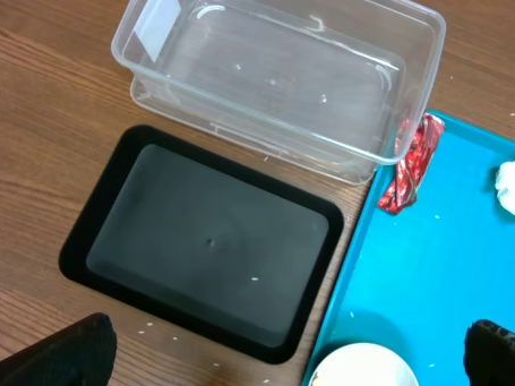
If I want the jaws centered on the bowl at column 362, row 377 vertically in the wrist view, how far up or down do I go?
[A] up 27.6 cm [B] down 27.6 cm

B

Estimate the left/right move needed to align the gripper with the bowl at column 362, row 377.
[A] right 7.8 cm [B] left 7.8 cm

A

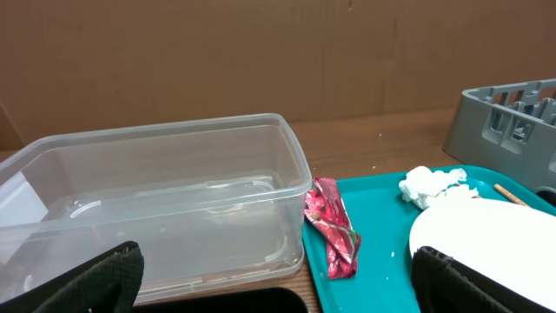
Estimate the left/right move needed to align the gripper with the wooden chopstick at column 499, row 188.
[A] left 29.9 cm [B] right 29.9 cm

B

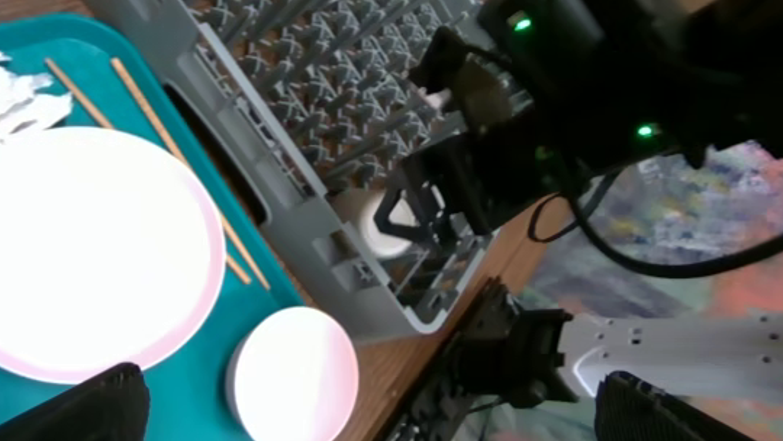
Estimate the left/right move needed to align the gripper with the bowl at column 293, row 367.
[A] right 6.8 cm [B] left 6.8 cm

B

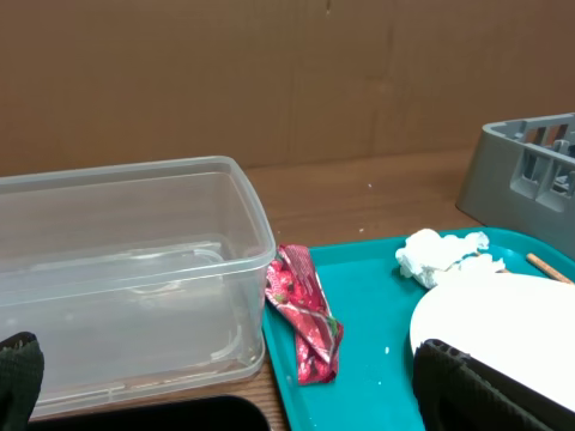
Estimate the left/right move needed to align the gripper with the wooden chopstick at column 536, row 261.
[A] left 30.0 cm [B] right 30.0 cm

B

